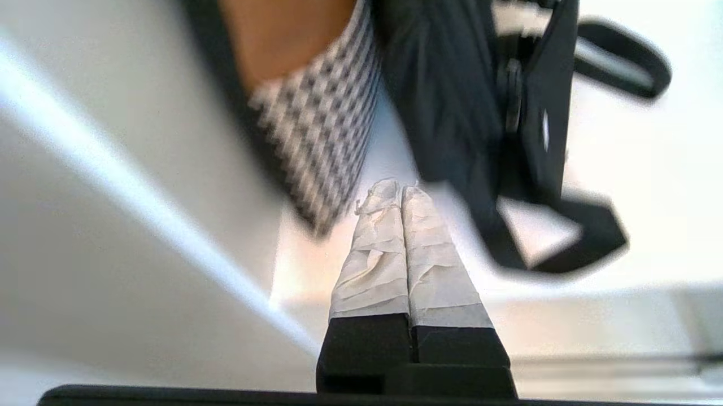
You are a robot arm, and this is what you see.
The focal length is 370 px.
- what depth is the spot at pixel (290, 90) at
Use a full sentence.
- The spot at pixel (290, 90) is at a depth of 283 millimeters.
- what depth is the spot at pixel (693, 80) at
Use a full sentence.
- The spot at pixel (693, 80) is at a depth of 529 millimeters.
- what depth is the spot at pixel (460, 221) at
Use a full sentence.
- The spot at pixel (460, 221) is at a depth of 444 millimeters.
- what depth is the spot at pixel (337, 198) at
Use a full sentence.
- The spot at pixel (337, 198) is at a depth of 420 millimeters.
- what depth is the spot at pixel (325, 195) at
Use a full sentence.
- The spot at pixel (325, 195) is at a depth of 401 millimeters.
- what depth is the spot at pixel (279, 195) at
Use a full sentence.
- The spot at pixel (279, 195) is at a depth of 433 millimeters.
